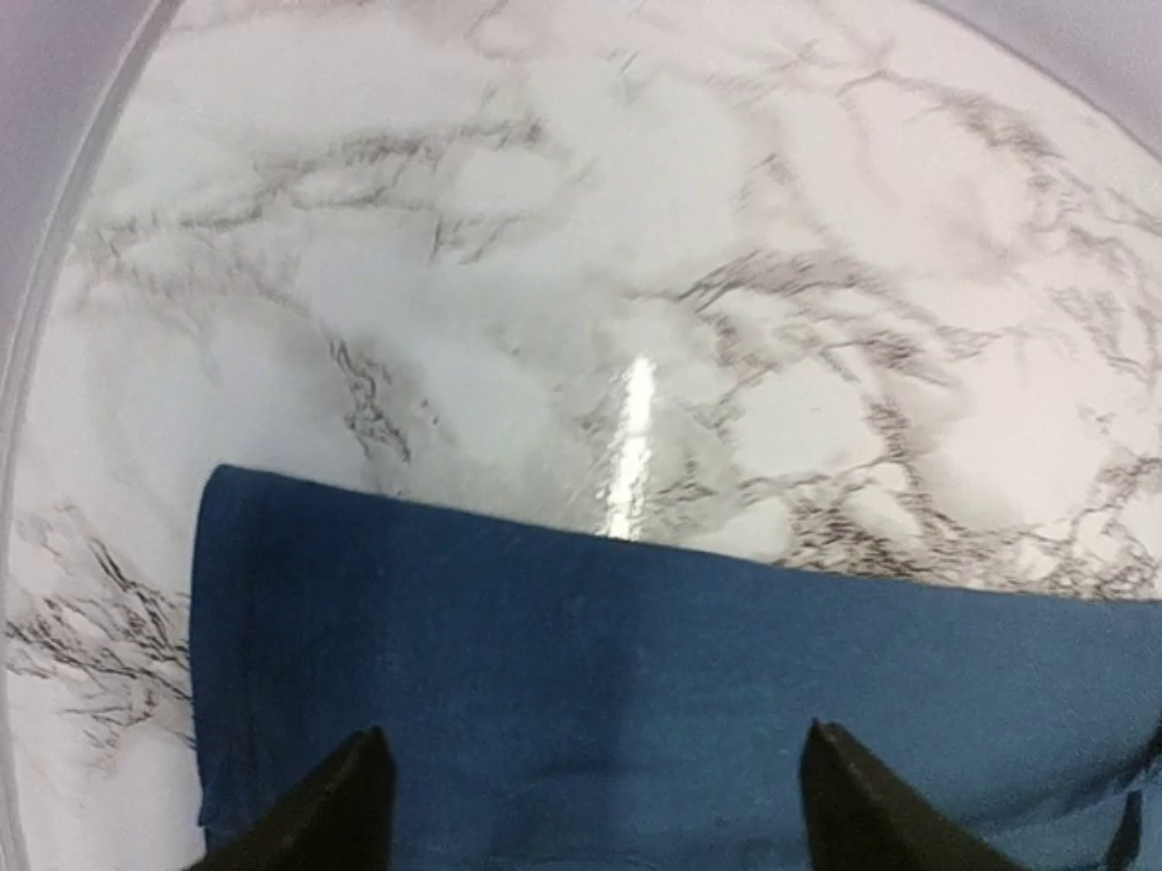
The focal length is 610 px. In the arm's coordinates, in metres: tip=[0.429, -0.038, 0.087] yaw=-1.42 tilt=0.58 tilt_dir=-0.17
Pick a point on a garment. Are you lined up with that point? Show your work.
Garment: at (600, 690)
Spot straight below the gripper: (547, 666)
Error right in the image ≈ 0.015 m
Error up in the image ≈ -0.007 m
Image right, in the arm's axes = (cos(yaw), sin(yaw)) = (cos(-1.42), sin(-1.42)) = (0.150, -0.989)
Image up, in the arm's axes = (-sin(yaw), cos(yaw)) = (0.989, 0.150)
Move = error right * image right + error up * image up = 0.015 * (0.150, -0.989) + (-0.007) * (0.989, 0.150) = (-0.005, -0.016) m
Goal = tip + move = (0.429, -0.038) + (-0.005, -0.016) = (0.424, -0.054) m
Distance to move = sqrt((-0.005)^2 + (-0.016)^2) = 0.017 m
Lined up (within 0.02 m)? 0.017 < 0.02, so yes
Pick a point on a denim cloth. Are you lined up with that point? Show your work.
Denim cloth: at (636, 690)
Spot straight below the gripper: (547, 666)
Error right in the image ≈ 0.026 m
Error up in the image ≈ -0.009 m
Image right, in the arm's axes = (cos(yaw), sin(yaw)) = (cos(-1.42), sin(-1.42)) = (0.150, -0.989)
Image up, in the arm's axes = (-sin(yaw), cos(yaw)) = (0.989, 0.150)
Move = error right * image right + error up * image up = 0.026 * (0.150, -0.989) + (-0.009) * (0.989, 0.150) = (-0.005, -0.027) m
Goal = tip + move = (0.429, -0.038) + (-0.005, -0.027) = (0.424, -0.065) m
Distance to move = sqrt((-0.005)^2 + (-0.027)^2) = 0.027 m
Lined up (within 0.02 m)? 0.027 >= 0.02, so no
